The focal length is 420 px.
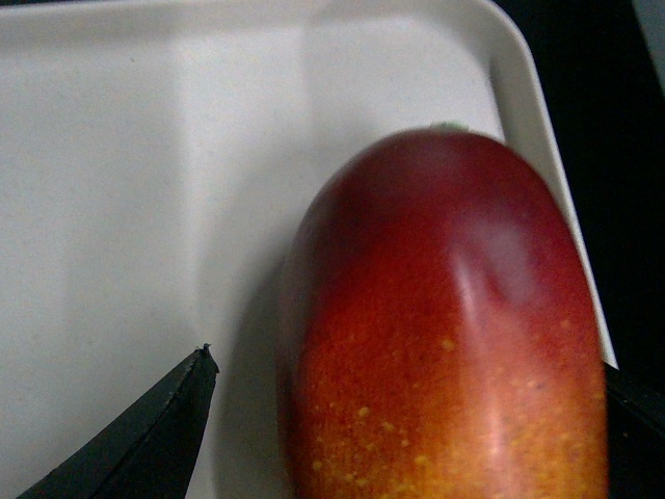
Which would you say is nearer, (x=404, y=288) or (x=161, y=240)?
(x=404, y=288)

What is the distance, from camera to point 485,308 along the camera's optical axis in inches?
2.50

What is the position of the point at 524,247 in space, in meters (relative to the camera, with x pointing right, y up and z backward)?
(0.030, 0.002, -0.068)

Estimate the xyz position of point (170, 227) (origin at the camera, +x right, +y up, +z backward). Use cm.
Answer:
(-4.9, 0.9, -11.8)

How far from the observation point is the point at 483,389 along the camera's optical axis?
2.41 inches

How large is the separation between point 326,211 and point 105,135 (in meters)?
0.083

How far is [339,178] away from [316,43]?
0.070 metres

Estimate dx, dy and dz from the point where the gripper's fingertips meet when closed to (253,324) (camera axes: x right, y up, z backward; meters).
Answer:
(-0.033, 0.005, -0.013)

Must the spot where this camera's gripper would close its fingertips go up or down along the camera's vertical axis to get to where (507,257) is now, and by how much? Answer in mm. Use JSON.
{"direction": "up", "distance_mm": 23}

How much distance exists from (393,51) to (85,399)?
134 millimetres

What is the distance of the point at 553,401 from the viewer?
63 mm

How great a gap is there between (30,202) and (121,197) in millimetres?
24

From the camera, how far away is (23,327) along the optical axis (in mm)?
109

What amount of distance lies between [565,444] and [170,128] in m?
0.124

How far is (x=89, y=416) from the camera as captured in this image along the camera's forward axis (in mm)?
106

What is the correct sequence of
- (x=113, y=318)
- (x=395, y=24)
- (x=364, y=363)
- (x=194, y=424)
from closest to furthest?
(x=364, y=363) → (x=194, y=424) → (x=113, y=318) → (x=395, y=24)

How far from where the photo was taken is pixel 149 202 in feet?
0.389

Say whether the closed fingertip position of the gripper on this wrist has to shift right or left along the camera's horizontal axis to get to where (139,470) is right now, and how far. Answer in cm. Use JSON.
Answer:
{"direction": "left", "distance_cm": 4.3}

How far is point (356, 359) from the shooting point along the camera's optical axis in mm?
65

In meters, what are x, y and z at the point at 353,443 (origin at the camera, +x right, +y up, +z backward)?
(0.002, -0.028, -0.063)

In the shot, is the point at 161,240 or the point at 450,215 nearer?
the point at 450,215

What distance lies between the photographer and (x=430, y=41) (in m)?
0.134

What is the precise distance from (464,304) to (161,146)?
0.333 feet

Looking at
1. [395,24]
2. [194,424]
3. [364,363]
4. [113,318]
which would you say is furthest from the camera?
[395,24]

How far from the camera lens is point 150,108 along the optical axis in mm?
124

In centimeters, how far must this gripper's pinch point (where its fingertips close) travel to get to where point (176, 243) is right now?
6.4

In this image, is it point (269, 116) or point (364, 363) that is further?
point (269, 116)
